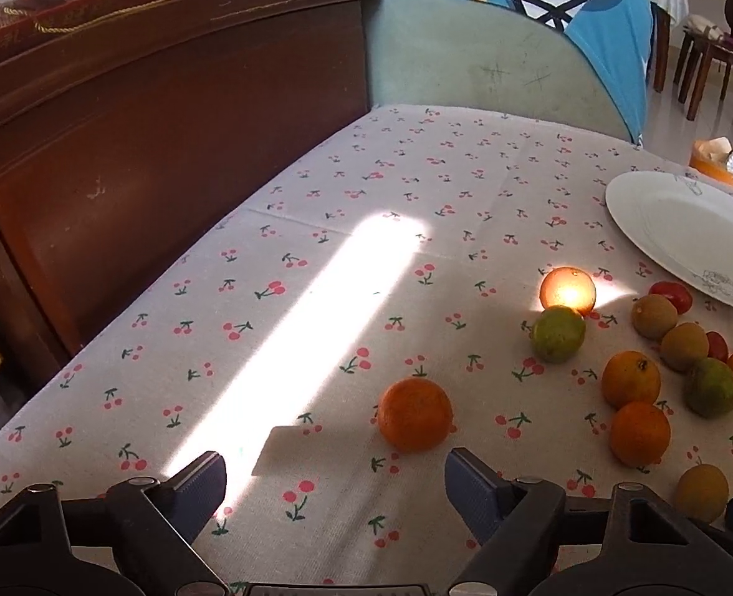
What's the distance between the surface at (684, 69) and the lone orange at (415, 413)? Answer: Roughly 304.5 centimeters in a straight line.
Please estimate how far the surface at (95, 388) lies from the surface at (184, 572). Answer: Approximately 19.8 centimeters.
does the camera sit more than 40 centimeters from the lone orange at (415, 413) Answer: no
